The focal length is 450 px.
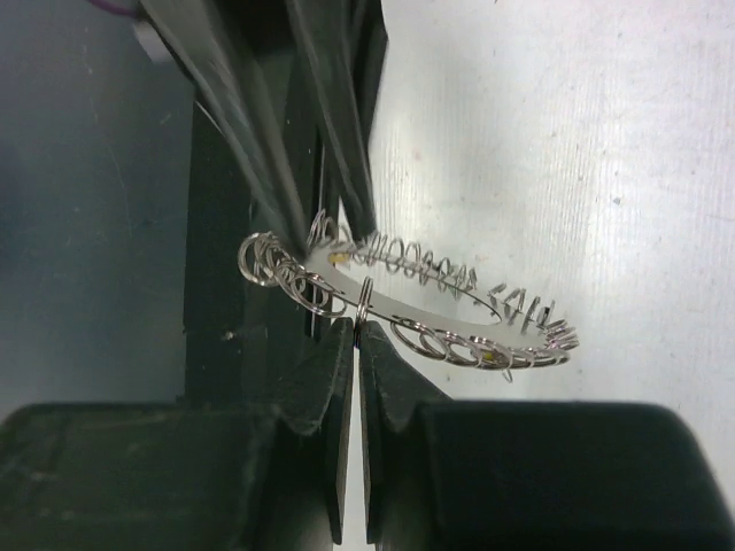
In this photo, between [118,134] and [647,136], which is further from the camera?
[118,134]

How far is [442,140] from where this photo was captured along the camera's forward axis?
0.373 metres

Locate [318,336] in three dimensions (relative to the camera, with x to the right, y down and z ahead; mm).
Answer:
(-42, 57, 413)

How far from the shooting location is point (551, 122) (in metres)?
0.348

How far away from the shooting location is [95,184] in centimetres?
48.2

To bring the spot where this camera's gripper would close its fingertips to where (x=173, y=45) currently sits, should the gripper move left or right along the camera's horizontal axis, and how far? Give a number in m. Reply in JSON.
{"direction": "left", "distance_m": 0.038}

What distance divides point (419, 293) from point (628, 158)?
18.8cm

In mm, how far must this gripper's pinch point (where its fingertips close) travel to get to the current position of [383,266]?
246

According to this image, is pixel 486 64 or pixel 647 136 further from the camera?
pixel 486 64

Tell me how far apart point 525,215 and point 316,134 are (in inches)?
7.66

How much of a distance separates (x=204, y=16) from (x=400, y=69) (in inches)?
12.62

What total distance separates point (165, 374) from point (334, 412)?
17.11 inches

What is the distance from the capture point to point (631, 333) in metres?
0.336

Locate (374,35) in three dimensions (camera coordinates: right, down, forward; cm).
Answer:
(0.3, -7.3, 13.7)

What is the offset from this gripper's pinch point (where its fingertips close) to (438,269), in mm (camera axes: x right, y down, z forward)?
(64, -23, 227)

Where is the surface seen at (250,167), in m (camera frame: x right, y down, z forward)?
(-0.025, -0.024, 0.100)

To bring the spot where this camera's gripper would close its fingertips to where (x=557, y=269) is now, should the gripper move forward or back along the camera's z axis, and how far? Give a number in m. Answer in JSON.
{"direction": "forward", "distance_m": 0.201}

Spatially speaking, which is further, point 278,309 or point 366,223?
point 278,309

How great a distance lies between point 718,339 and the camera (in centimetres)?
31.9

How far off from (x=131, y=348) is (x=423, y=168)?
1.154 feet

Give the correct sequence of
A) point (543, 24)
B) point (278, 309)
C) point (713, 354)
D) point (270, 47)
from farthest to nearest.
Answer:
1. point (278, 309)
2. point (543, 24)
3. point (713, 354)
4. point (270, 47)

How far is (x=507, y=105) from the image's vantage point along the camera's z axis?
0.358m

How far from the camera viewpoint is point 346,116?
98 millimetres

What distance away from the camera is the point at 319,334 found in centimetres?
41.2

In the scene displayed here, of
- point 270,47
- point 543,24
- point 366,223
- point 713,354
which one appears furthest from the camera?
point 543,24

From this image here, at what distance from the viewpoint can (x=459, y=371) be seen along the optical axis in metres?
0.373

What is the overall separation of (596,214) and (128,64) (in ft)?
1.551
